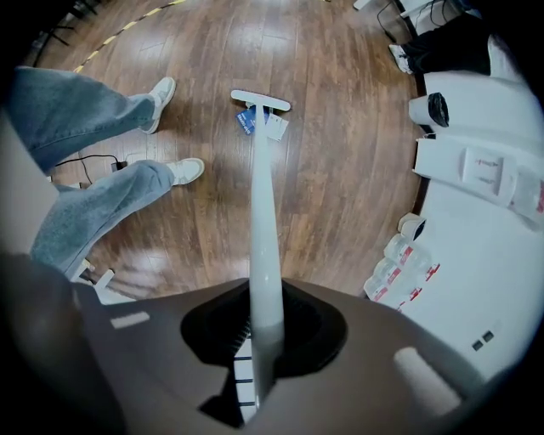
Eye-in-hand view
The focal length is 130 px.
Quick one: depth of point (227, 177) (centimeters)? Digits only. 55.5
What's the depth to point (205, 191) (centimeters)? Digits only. 56.0
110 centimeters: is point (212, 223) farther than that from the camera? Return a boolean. false
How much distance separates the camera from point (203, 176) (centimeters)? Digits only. 53.3
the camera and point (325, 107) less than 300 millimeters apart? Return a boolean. false
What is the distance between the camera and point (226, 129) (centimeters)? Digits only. 47.3
